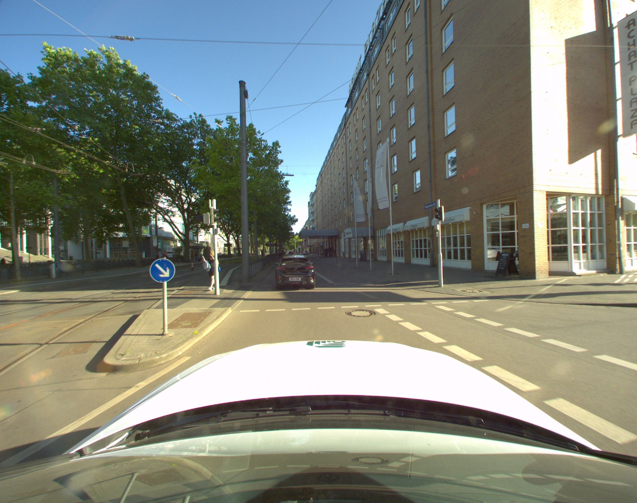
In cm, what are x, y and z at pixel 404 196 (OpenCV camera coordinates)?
(730, -477, 2136)

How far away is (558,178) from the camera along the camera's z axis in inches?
424

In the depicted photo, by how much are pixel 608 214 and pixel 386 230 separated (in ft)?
48.2

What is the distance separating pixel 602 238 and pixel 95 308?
21470mm

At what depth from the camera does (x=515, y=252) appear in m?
11.9

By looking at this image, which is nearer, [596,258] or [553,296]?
[553,296]

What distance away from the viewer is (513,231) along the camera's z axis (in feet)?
41.0

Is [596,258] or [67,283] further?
[67,283]

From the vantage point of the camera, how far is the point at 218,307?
617 cm

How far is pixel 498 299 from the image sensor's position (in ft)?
24.7

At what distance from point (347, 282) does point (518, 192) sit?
895cm

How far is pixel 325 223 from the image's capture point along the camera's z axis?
63719mm

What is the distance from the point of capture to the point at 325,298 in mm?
7890

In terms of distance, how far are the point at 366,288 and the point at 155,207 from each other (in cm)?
3400

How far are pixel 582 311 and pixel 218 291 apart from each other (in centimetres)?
1061

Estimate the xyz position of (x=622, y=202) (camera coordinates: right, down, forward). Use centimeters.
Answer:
(1496, -233, 1192)

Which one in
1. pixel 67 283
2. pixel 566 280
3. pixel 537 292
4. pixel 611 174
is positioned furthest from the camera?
pixel 67 283

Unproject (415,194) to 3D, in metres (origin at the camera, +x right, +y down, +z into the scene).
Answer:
(7.58, -4.53, 19.53)

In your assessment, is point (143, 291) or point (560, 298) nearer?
point (560, 298)

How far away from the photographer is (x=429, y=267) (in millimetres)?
16539

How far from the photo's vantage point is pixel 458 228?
15.2 meters

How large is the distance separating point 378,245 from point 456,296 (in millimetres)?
20719

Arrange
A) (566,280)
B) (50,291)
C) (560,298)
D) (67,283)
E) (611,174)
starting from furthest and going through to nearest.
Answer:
(67,283), (611,174), (50,291), (566,280), (560,298)
